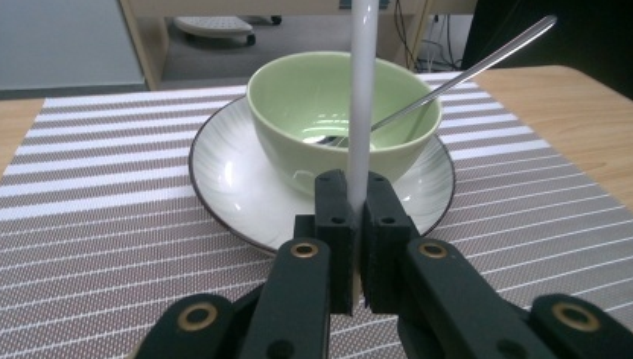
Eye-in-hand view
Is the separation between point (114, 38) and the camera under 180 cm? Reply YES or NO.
YES.
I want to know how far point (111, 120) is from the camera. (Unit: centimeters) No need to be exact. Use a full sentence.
The distance between the lens and point (111, 120) is 29 cm.
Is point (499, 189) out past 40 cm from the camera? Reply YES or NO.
NO.
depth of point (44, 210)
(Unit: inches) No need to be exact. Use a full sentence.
Point (44, 210) has a depth from the camera of 9 in.
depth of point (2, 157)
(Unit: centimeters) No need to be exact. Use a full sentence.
Point (2, 157) sits 25 cm from the camera.
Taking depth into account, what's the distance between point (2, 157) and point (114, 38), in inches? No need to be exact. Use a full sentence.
A straight line from point (2, 157) to point (114, 38) would be 45 in long.
